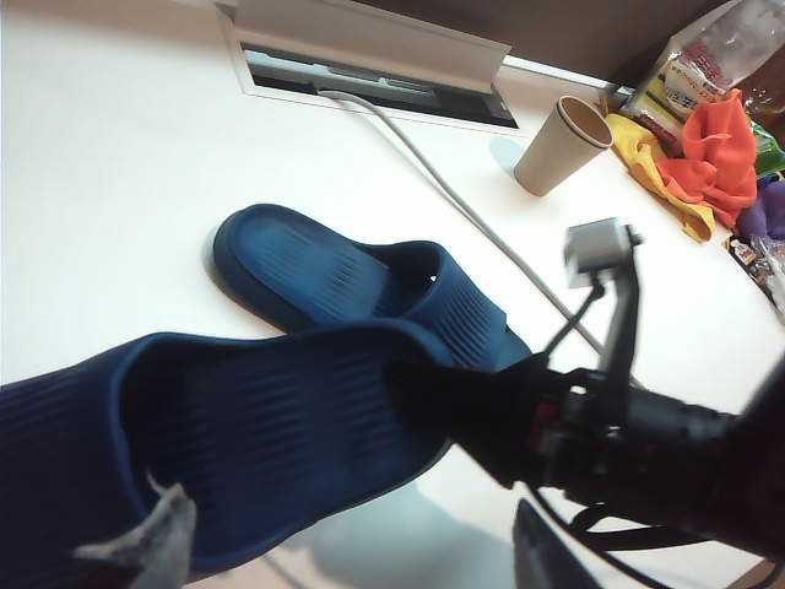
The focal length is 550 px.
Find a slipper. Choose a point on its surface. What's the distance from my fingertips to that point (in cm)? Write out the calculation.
Where the fingertips would meet: pixel (348, 519), depth ≈ 9.5 cm
Slipper: pixel (296, 270), depth ≈ 41.7 cm
Ahead = object depth - fingertip depth = 41.7 - 9.5 = 32.2 cm
Right of the fingertips ≈ -7.1 cm
Down from the fingertips ≈ -5.7 cm
Straight-line distance = √(ahead² + right² + down²) = √(32.2² + (-7.1)² + (-5.7)²) = 33.5 cm
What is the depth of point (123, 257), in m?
0.382
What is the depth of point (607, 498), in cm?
24.7
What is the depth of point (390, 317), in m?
0.440
